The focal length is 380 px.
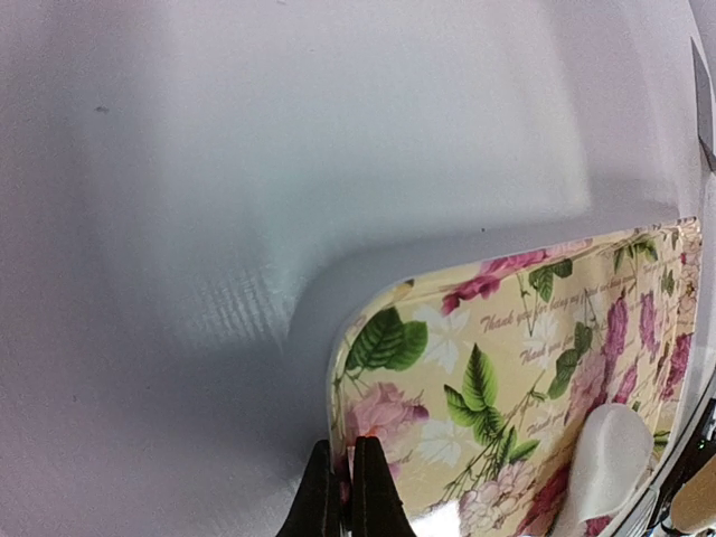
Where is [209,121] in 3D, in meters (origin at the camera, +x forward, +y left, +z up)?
(0.077, 0.031, 0.031)

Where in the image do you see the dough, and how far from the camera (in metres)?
[611, 459], 0.142 metres

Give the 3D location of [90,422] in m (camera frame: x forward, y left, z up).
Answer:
(0.069, 0.060, -0.037)

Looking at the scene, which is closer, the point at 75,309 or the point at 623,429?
the point at 75,309

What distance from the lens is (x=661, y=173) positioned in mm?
186

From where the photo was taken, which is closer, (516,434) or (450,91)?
(450,91)

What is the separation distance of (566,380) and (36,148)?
193mm

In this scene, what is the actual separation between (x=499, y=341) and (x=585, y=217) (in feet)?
0.238

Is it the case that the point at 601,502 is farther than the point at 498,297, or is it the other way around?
the point at 601,502

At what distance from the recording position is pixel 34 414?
0.063 metres

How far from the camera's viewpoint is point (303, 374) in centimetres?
9.2

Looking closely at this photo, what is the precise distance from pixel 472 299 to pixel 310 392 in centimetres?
5.5

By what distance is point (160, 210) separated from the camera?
7.4 centimetres

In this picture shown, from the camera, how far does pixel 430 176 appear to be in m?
0.103

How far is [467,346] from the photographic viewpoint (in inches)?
4.37

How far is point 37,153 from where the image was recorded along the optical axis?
61 mm

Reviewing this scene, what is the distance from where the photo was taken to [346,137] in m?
0.091

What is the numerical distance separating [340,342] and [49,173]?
0.260 feet
